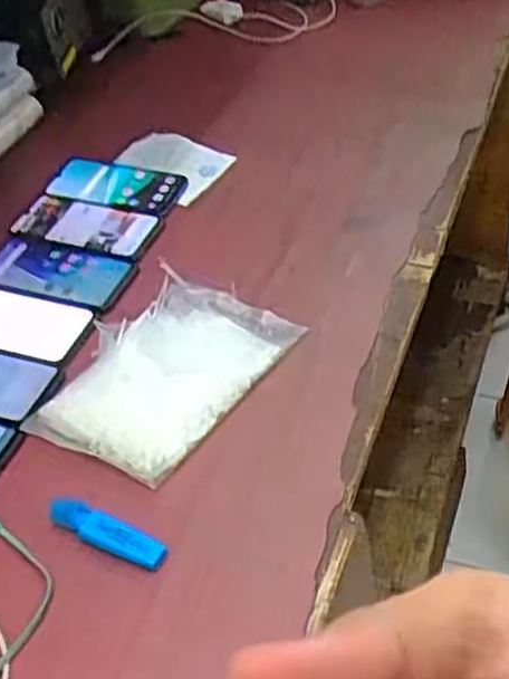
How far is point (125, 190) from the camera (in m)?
1.02
